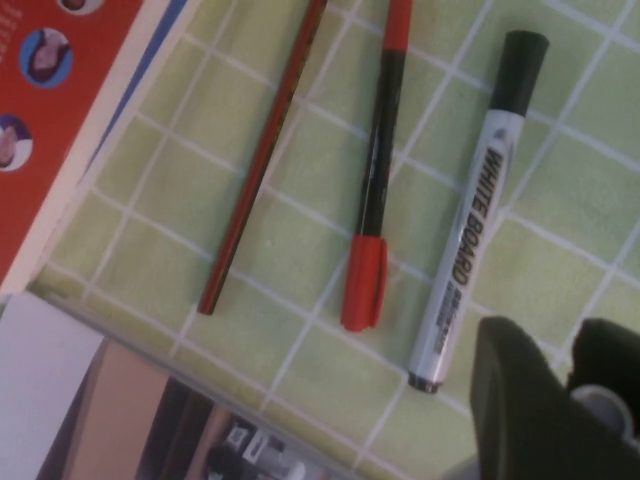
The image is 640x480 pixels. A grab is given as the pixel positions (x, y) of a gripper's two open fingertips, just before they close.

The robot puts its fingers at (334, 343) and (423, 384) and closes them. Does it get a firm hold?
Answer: No

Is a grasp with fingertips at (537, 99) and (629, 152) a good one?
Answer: No

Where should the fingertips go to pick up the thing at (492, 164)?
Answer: [[427, 206], [517, 230]]

